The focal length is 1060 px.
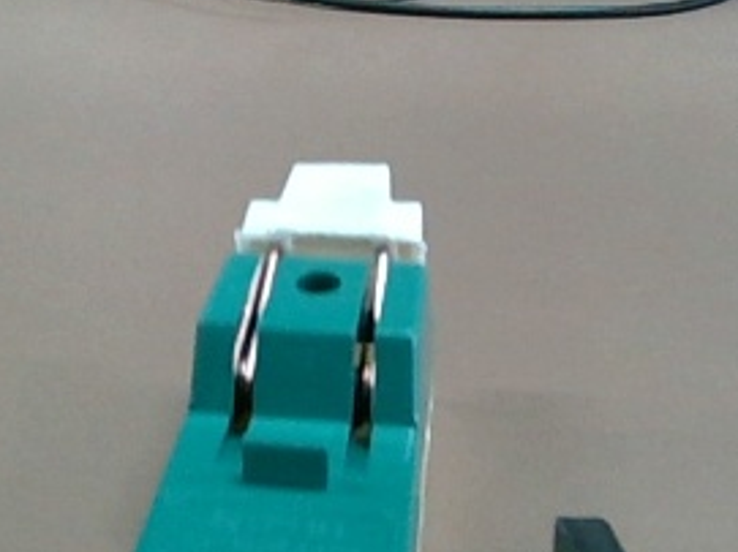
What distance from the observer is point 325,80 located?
1.478ft

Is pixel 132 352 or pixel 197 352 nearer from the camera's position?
pixel 197 352

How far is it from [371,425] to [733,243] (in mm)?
175

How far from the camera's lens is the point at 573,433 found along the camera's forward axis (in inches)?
9.64

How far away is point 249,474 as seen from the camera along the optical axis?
7.10 inches

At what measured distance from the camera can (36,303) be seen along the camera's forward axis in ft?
0.951

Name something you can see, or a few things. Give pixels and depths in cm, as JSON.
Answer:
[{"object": "load switch", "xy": [270, 547], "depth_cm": 16.8}]

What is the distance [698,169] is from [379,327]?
0.709 ft

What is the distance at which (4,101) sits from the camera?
424mm

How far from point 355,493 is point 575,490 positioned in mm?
69

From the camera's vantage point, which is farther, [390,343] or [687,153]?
[687,153]

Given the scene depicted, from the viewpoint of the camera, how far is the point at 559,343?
27.6cm

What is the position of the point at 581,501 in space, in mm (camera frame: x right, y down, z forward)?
(44, 47, 225)

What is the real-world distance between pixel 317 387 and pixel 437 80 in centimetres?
28.2

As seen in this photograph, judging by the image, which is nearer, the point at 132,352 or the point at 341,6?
the point at 132,352

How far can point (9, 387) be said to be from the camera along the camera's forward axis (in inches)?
10.08

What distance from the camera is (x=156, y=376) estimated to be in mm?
262

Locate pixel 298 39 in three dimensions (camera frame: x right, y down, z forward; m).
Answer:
(-0.034, -0.114, 0.501)
